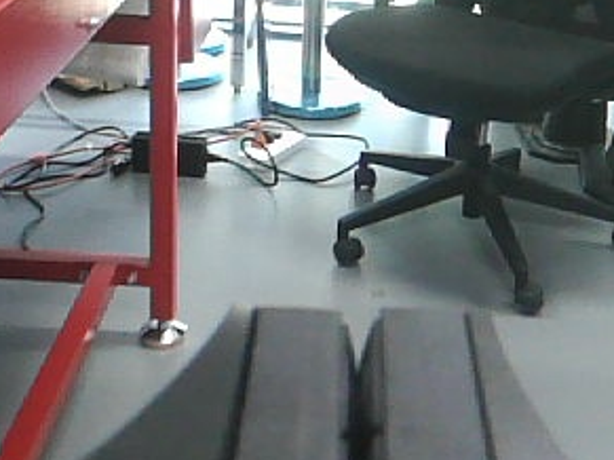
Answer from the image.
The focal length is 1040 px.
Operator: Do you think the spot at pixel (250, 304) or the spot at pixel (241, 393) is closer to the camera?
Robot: the spot at pixel (241, 393)
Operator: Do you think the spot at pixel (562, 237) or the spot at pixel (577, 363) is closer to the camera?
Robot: the spot at pixel (577, 363)
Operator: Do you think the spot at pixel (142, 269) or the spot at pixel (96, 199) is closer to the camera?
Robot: the spot at pixel (142, 269)
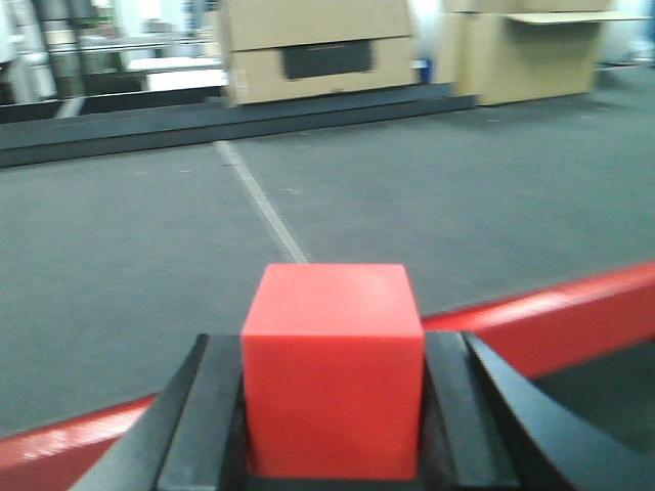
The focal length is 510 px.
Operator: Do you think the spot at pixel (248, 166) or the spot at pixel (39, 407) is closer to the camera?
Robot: the spot at pixel (39, 407)
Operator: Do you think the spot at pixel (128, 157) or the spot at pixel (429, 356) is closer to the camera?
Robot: the spot at pixel (429, 356)
